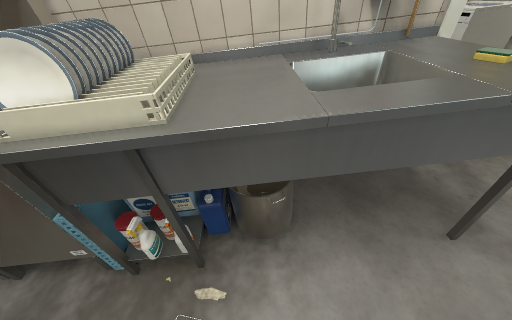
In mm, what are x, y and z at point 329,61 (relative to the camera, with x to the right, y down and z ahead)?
(361, -483, 984)

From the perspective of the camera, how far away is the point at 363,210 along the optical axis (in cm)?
130.8

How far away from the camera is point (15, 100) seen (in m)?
0.58

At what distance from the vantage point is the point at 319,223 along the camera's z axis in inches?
49.80

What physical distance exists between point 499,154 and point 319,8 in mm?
983

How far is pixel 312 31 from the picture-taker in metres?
1.08

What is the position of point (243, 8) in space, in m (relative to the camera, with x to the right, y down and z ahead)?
(-0.062, -0.753, 0.996)

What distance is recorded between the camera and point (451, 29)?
110.3 cm

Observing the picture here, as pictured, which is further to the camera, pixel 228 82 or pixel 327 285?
pixel 327 285

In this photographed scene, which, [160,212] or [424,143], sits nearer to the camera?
[424,143]

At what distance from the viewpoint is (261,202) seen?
99.1cm

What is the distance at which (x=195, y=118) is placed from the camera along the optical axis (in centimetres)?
59.4

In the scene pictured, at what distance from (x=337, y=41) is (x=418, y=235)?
1161mm

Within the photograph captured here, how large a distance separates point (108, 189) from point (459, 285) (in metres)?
1.58

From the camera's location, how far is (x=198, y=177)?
70.9 cm

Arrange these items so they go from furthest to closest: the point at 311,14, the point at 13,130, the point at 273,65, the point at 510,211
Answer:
the point at 510,211 > the point at 311,14 > the point at 273,65 > the point at 13,130

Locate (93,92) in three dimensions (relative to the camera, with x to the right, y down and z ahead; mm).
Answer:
(-510, -212, 630)

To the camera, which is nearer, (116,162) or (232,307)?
(116,162)

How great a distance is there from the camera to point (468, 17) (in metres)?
2.02

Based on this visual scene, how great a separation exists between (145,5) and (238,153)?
918 mm

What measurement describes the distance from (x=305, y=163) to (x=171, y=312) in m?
0.97

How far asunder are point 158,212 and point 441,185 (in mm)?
1832

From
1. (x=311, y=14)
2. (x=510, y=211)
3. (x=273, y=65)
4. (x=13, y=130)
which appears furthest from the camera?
(x=510, y=211)
